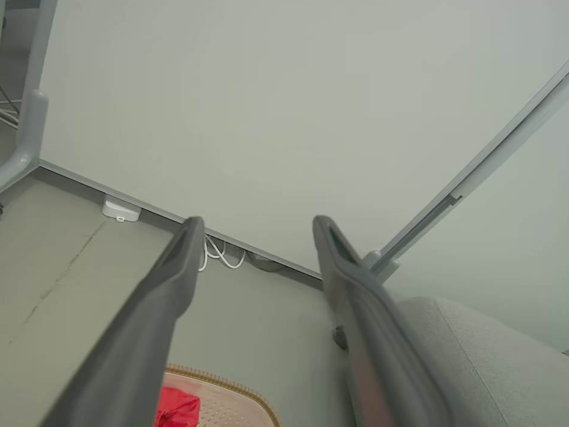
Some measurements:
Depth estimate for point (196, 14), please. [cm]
53.1 centimeters
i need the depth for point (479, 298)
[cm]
107.4 centimeters
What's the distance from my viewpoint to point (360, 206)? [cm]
81.6 centimeters
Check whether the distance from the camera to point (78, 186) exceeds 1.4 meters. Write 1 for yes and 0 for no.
0
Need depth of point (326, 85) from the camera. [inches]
24.7 inches
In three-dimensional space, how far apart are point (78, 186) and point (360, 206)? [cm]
77.9 centimeters
